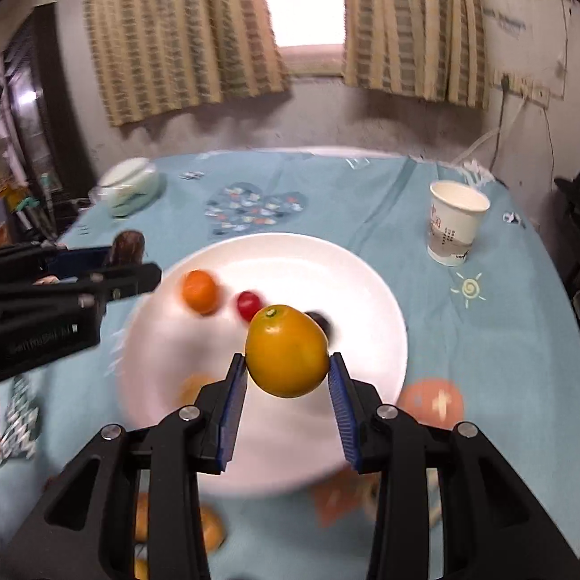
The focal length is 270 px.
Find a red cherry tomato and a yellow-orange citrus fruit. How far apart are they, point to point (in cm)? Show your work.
Red cherry tomato: pixel (249, 304), depth ≈ 24.6 cm
Yellow-orange citrus fruit: pixel (287, 353), depth ≈ 10.3 cm
Offset in the image plane ≈ 3.8 cm
Depth offset = 24.6 − 10.3 = 14.3 cm
Total distance = √(offset in the image plane² + depth offset²) = √(3.8² + 14.3²) = 14.8 cm
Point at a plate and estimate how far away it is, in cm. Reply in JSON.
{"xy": [293, 254], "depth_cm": 29.3}
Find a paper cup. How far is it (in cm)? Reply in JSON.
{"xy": [454, 222], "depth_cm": 24.3}
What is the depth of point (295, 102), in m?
0.828
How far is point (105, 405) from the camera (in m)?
0.215
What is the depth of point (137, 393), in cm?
20.1
